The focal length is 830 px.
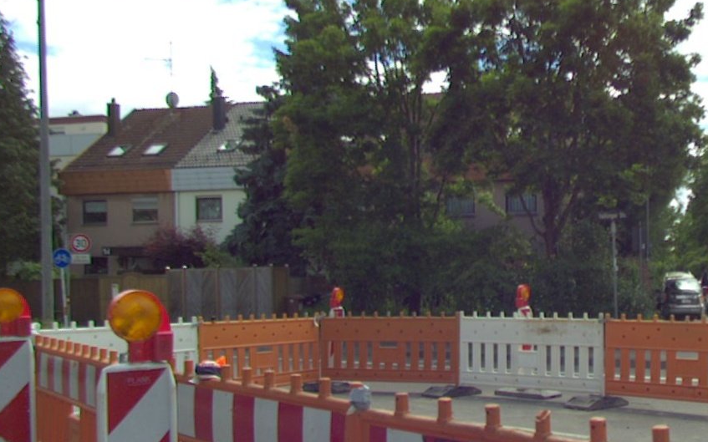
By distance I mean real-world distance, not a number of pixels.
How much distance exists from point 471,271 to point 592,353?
11.2 meters

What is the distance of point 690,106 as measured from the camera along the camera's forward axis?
19.6 m

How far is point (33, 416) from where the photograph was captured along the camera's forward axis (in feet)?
34.7

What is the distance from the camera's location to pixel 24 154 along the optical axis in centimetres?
4124

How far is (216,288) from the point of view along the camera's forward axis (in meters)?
26.7

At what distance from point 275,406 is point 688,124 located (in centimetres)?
1260

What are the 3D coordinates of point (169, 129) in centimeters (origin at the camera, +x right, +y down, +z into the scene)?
(-963, -465, 4684)

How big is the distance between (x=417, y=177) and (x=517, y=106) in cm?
708

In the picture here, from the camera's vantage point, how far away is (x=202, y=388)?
10.5 m

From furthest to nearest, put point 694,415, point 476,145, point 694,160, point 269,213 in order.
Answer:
point 269,213, point 694,160, point 476,145, point 694,415

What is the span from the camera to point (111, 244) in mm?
42243

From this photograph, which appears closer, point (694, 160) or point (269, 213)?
point (694, 160)

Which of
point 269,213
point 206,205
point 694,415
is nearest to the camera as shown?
point 694,415

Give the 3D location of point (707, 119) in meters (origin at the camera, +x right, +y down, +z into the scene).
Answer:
(8.86, -2.52, 20.10)

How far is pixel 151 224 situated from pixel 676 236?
30037 mm

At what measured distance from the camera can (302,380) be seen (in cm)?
1187

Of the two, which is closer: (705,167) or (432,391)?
(432,391)

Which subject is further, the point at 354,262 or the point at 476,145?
the point at 354,262

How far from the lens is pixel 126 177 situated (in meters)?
42.3

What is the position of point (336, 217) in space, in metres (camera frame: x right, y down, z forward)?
(-0.42, -0.07, 23.56)

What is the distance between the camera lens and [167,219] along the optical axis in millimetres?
41191

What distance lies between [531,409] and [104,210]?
35.1 meters

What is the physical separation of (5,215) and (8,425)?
32.1 metres
